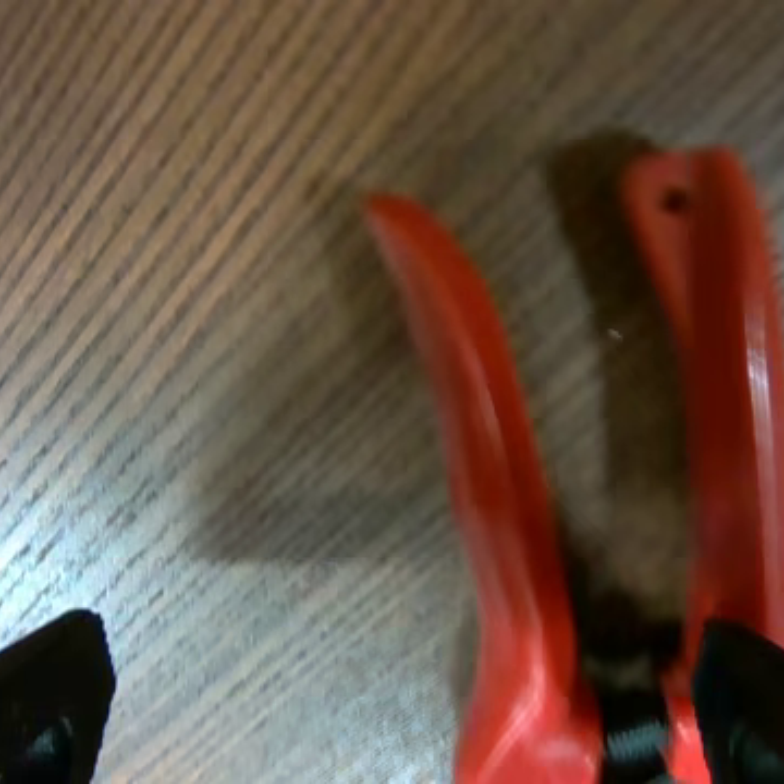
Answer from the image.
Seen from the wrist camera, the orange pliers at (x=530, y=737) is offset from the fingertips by 1.9 cm to the right.
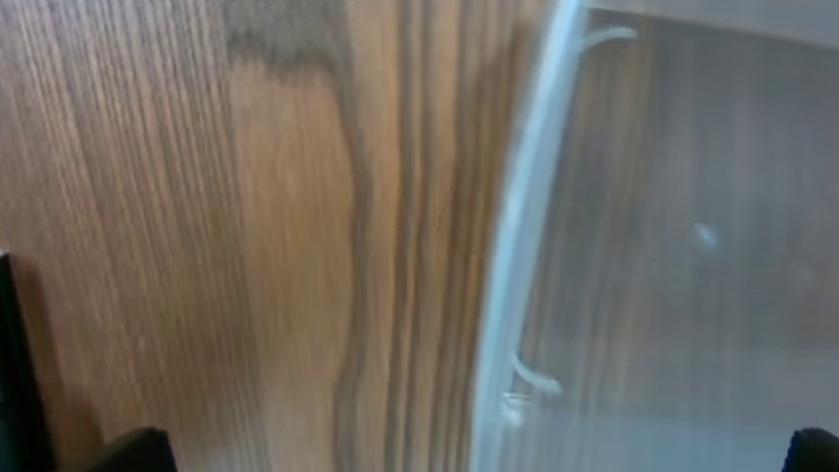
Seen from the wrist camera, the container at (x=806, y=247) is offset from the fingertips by 13.4 cm to the right.
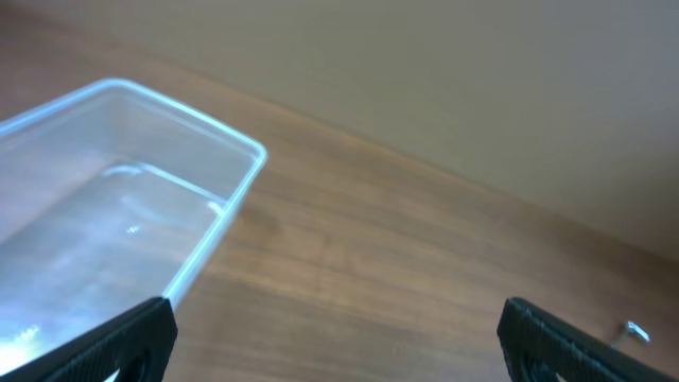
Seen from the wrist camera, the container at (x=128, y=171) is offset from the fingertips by 25.1 cm to the left.
